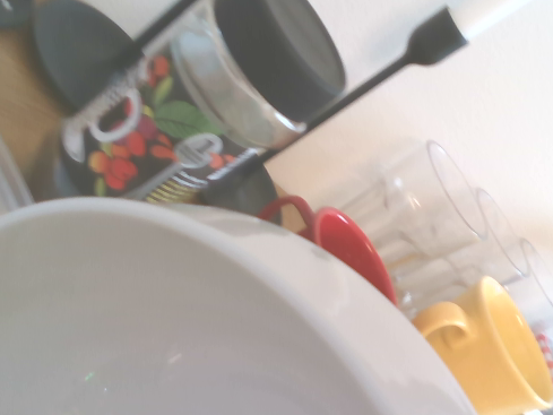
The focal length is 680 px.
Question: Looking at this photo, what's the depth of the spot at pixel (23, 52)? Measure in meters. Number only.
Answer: 0.404

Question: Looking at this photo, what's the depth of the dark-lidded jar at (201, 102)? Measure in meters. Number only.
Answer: 0.287

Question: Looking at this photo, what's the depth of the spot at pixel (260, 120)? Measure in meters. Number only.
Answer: 0.287

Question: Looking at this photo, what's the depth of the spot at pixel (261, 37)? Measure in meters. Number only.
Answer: 0.270

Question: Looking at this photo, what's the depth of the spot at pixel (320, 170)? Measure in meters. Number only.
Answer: 0.557

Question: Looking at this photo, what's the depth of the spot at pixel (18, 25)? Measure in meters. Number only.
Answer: 0.407

